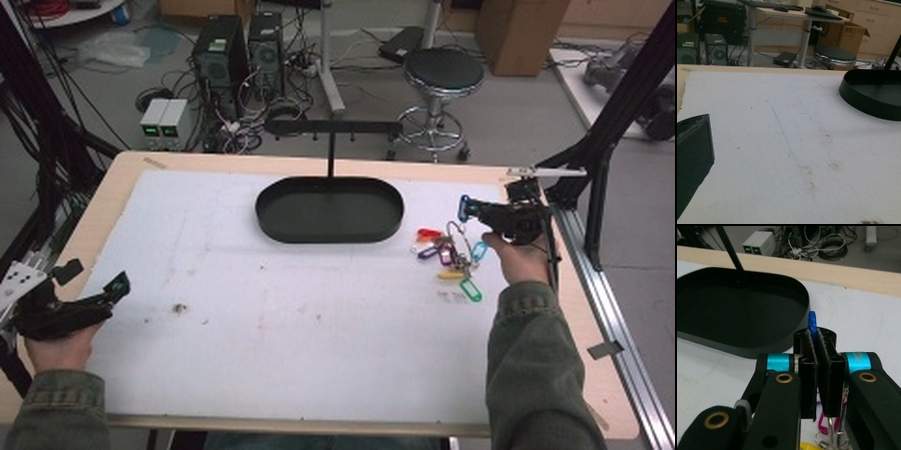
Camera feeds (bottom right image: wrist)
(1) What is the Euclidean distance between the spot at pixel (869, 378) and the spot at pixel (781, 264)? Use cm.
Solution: ~41.6 cm
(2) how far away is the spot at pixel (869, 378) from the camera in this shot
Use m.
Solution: The spot at pixel (869, 378) sits about 0.072 m away.
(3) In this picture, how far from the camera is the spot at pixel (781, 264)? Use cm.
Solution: Depth: 44.6 cm.
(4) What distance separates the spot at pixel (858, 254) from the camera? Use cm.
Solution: The depth is 142.5 cm.
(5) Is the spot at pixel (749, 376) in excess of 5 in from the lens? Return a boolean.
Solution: true
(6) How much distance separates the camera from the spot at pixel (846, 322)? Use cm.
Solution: 30.0 cm, roughly.
